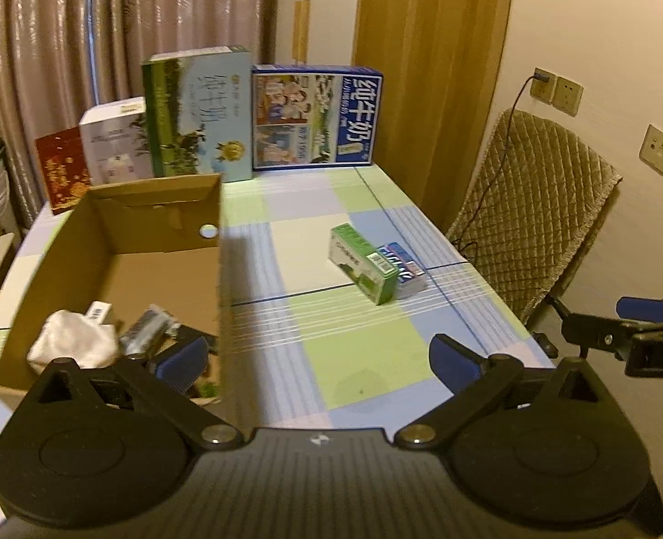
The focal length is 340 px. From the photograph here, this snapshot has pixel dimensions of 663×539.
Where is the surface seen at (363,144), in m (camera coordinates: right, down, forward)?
(0.075, -0.284, 0.739)

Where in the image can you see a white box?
(114, 143)

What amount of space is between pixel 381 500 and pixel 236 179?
2.278 ft

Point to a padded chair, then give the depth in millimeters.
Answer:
(533,207), 795 millimeters

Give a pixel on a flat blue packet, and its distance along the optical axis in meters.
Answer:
(404,268), 0.475 meters

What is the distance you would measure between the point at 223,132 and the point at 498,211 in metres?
0.781

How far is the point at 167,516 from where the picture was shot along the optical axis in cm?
3.8

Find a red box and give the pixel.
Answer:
(62,170)

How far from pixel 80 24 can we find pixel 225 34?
672 millimetres

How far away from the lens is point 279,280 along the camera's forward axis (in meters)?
0.479

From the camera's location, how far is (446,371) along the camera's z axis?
0.386ft

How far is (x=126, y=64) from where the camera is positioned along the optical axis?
41.78 inches

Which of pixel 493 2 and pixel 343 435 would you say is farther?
pixel 493 2

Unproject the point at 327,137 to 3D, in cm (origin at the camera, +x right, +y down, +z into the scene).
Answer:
(-0.8, -28.8, 70.6)

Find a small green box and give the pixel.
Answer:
(364, 264)

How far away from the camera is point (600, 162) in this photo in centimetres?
58.2

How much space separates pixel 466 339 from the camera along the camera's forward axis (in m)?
0.426

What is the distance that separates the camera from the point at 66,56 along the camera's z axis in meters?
0.876

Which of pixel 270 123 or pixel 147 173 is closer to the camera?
pixel 147 173

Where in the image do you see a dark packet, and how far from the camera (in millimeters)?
(146, 329), 356 millimeters

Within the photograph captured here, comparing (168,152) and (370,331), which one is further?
(168,152)

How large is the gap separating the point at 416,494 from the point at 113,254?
56.5 centimetres

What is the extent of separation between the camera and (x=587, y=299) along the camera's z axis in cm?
74.5
